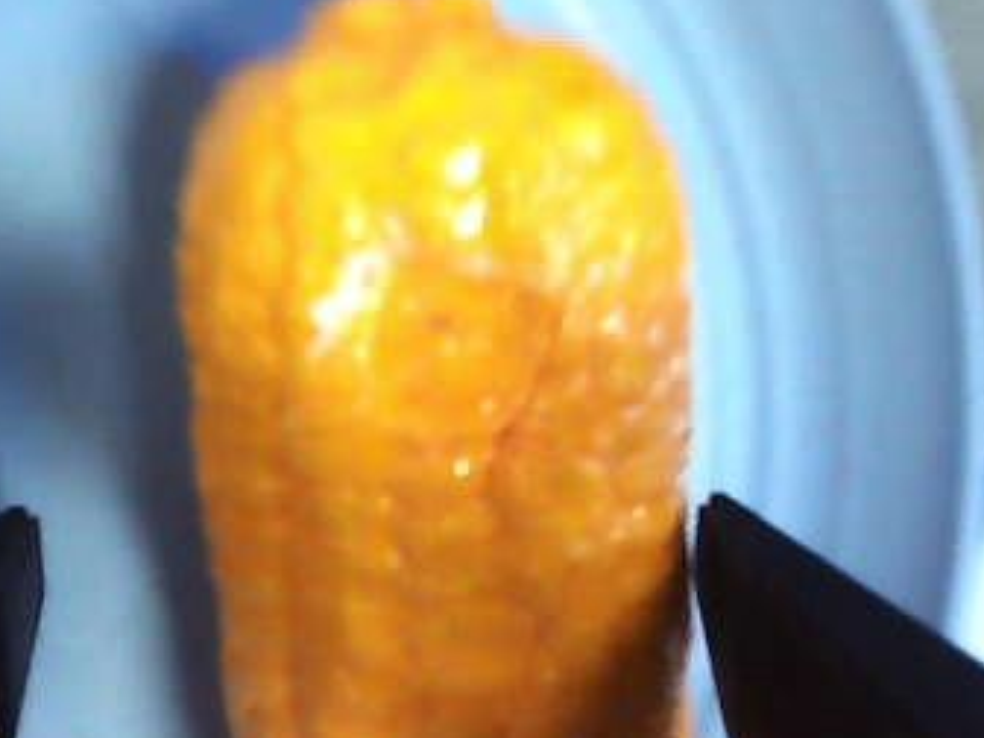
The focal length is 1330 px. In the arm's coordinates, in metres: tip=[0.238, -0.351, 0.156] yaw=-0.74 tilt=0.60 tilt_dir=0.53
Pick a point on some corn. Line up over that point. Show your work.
Corn: at (431, 253)
Where the gripper would land: (384, 538)
Gap right in the image: about 0.000 m
Gap up in the image: about 0.023 m
Image right, in the arm's axes = (cos(yaw), sin(yaw)) = (cos(-0.74), sin(-0.74)) = (0.738, -0.674)
Image up, in the arm's axes = (-sin(yaw), cos(yaw)) = (0.674, 0.738)
Move = gap right * image right + gap up * image up = 0.000 * (0.738, -0.674) + 0.023 * (0.674, 0.738) = (0.016, 0.017) m
Target = tip + move = (0.238, -0.351) + (0.016, 0.017) = (0.254, -0.334) m
Length of the move = sqrt(0.016^2 + 0.017^2) = 0.023 m
Lined up before the move (within 0.02 m)? 0.023 >= 0.02, so no
